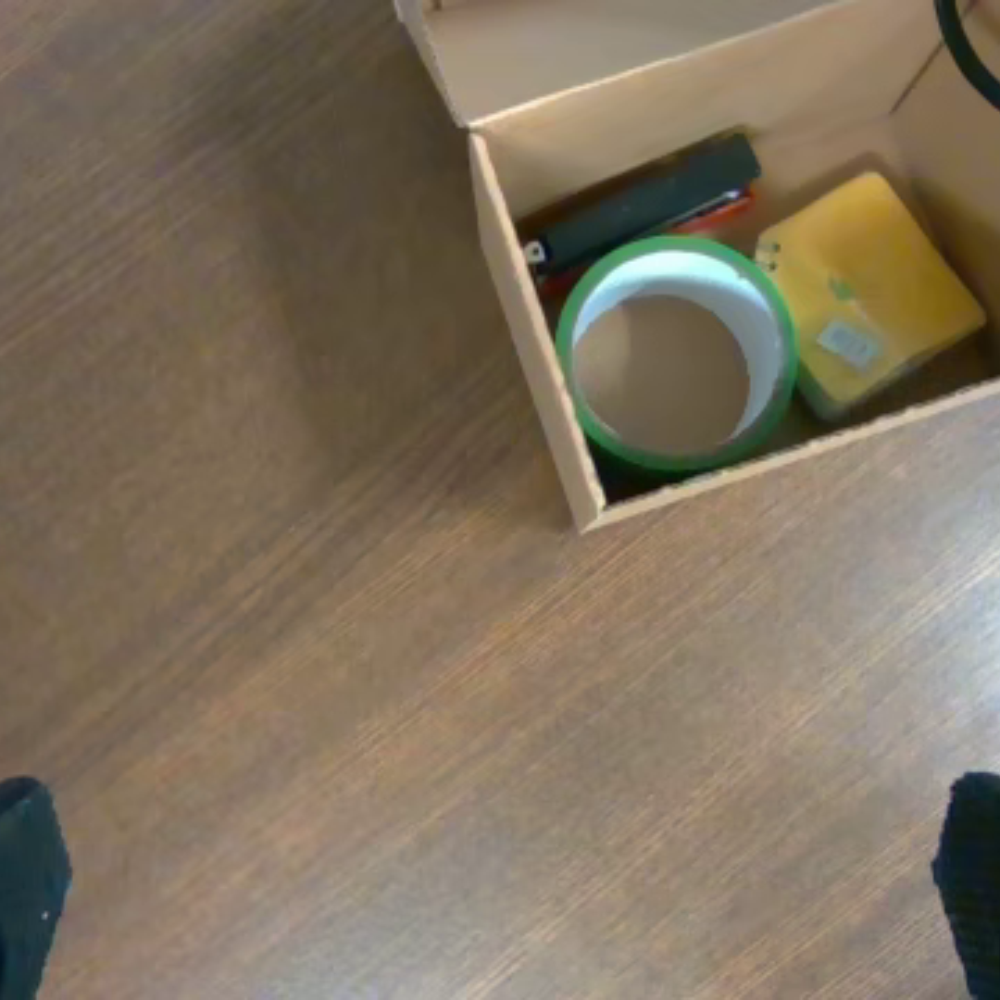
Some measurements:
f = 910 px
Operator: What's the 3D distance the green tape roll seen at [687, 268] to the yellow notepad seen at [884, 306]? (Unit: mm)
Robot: approximately 83 mm
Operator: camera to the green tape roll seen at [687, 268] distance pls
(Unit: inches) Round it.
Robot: approximately 14 in
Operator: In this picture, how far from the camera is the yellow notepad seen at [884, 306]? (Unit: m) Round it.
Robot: approximately 0.36 m
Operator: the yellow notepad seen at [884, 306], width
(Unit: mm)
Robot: approximately 65 mm
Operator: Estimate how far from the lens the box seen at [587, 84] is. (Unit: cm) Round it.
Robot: approximately 29 cm
